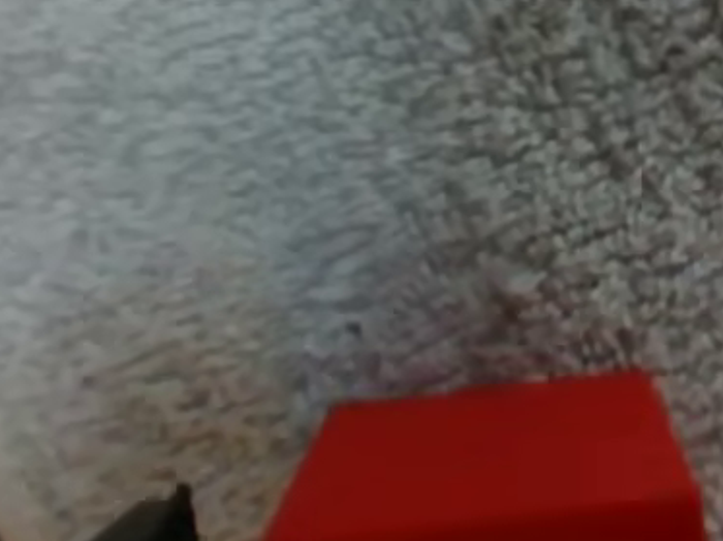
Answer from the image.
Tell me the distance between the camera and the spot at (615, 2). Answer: ~13.1 cm.
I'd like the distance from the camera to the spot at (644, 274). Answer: ~13.6 cm.
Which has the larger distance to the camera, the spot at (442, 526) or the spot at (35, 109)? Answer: The spot at (35, 109).
